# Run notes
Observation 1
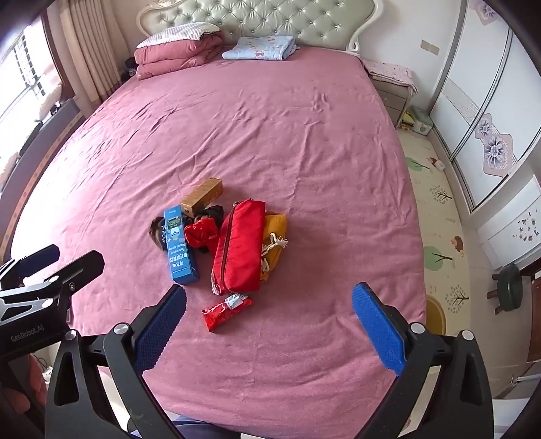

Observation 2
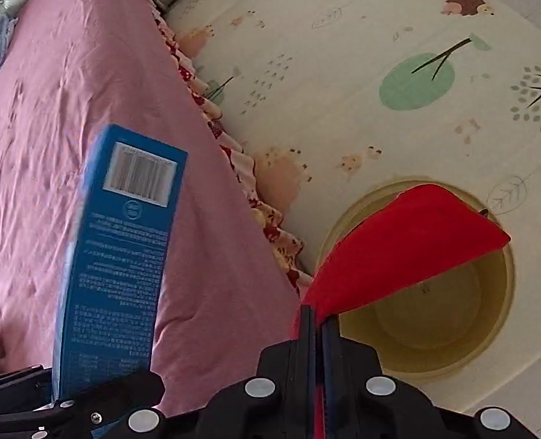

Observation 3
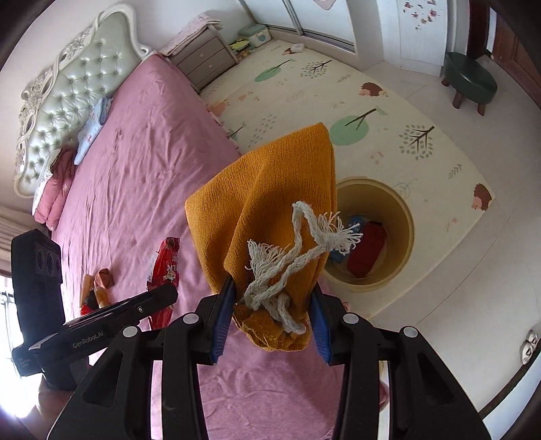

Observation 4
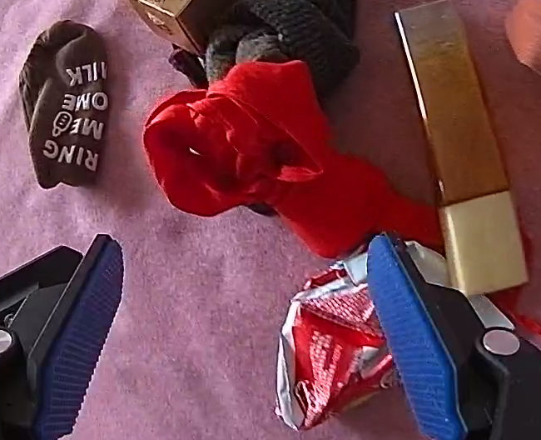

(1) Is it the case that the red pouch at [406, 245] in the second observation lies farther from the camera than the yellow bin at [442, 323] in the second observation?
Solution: nope
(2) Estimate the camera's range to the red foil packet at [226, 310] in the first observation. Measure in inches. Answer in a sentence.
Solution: That's 14.2 inches.
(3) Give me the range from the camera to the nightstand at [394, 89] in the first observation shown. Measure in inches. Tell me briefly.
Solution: Approximately 45.1 inches.
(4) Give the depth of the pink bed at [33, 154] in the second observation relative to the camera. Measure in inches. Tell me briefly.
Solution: Roughly 22.4 inches.
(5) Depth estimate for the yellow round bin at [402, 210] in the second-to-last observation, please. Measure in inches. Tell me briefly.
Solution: Looks like 17.4 inches.
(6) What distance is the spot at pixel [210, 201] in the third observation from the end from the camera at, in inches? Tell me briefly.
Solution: Somewhere near 19.5 inches.
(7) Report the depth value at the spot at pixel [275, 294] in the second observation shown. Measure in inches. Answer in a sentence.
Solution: The camera is 18.1 inches from the spot at pixel [275, 294] in the second observation shown.
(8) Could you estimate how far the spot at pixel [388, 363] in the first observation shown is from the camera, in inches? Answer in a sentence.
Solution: That's 2.6 inches.
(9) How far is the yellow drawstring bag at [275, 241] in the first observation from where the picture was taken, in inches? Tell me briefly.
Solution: Somewhere near 14.8 inches.
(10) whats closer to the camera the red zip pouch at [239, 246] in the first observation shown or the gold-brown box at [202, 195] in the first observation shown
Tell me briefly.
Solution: The red zip pouch.
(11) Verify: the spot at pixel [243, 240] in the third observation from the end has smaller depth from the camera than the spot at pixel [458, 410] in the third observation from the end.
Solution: yep
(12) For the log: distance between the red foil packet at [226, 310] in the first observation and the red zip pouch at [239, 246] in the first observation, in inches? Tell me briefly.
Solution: Around 4.9 inches, point to point.
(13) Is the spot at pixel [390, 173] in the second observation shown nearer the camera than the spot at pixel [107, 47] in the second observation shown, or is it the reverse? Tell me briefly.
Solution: The spot at pixel [107, 47] in the second observation shown.
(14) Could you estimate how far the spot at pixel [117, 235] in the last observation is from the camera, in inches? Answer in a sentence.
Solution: The camera is 10.5 inches from the spot at pixel [117, 235] in the last observation.
